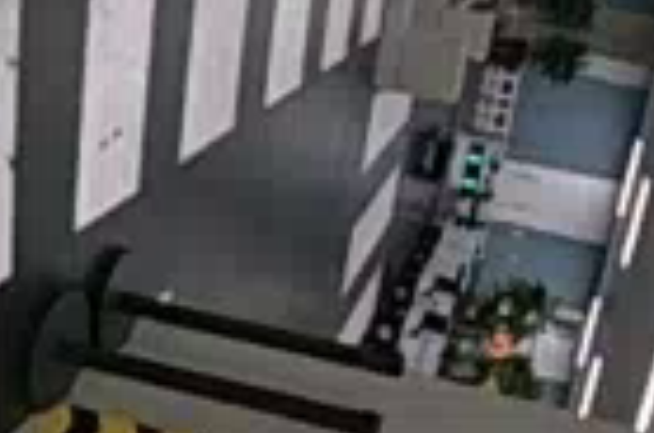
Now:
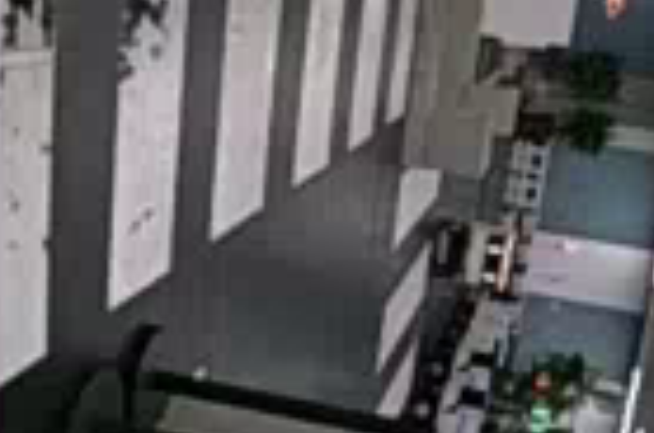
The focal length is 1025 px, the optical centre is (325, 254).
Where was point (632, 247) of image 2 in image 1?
[598, 177]
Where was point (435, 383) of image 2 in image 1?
[398, 307]
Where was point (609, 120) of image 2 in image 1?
[581, 48]
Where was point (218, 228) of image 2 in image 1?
[188, 148]
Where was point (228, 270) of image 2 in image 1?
[196, 191]
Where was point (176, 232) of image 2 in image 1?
[145, 153]
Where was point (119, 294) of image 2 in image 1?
[86, 214]
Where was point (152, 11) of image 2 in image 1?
out of view
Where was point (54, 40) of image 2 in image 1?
out of view
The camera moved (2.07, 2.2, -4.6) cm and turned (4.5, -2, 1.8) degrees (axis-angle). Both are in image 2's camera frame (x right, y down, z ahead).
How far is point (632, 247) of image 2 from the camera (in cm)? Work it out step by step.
Same point in image 1: (598, 177)
Lens distortion: small
With the camera's turn undone = (598, 177) rotated by (-4.5, 2, -1.8) degrees = (634, 248)
Shift in x = 634 - 632 = 2 px, too small to triangulate
Estimated depth ≈ 1464.0 cm
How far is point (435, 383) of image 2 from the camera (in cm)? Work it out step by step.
Same point in image 1: (398, 307)
Lens distortion: small
With the camera's turn undone = (398, 307) rotated by (-4.5, 2, -1.8) degrees = (438, 386)
Shift in x = 438 - 435 = 3 px, too small to triangulate
Estimated depth ≈ 993.4 cm
